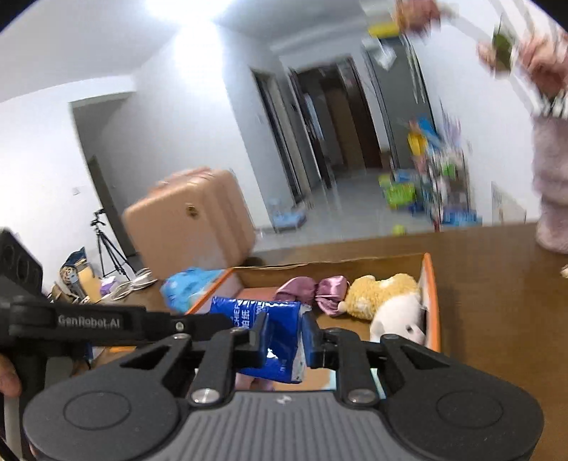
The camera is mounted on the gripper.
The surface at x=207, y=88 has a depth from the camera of 252.7 centimeters.
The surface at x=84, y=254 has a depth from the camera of 197.1 centimeters.
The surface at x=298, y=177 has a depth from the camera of 389.3 centimeters.
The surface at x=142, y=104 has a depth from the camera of 285.7 centimeters.
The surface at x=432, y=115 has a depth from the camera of 223.6 centimeters.
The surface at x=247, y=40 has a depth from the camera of 307.2 centimeters.
